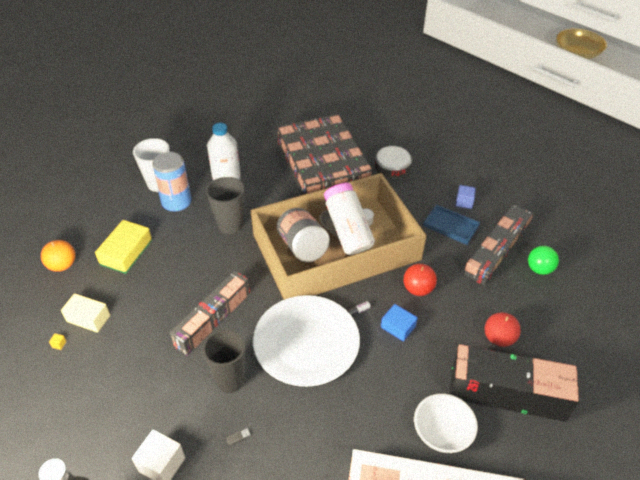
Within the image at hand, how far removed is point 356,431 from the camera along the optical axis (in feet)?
3.448

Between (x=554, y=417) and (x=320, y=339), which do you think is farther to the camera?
(x=320, y=339)

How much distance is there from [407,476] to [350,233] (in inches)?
18.02

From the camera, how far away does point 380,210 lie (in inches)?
54.99

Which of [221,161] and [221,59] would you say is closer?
[221,161]

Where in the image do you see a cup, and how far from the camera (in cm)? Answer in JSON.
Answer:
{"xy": [227, 210], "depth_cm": 128.4}

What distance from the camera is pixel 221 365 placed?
39.69 inches

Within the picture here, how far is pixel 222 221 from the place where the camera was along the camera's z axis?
131.6cm

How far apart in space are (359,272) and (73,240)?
24.20 inches

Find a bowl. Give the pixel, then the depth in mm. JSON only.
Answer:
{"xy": [445, 423], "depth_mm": 1057}

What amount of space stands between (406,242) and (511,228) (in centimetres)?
24.5

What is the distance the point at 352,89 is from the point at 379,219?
498 millimetres

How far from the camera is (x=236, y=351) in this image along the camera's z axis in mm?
1083

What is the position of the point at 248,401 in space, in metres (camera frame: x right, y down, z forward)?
(-0.124, 0.280, 1.087)

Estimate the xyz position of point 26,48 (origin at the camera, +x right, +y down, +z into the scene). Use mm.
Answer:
(-864, -564, 1842)

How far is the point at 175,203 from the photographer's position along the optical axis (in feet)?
4.507

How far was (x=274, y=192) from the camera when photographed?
56.62 inches

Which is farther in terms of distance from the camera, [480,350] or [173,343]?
[173,343]

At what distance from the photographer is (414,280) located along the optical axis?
1.206 metres
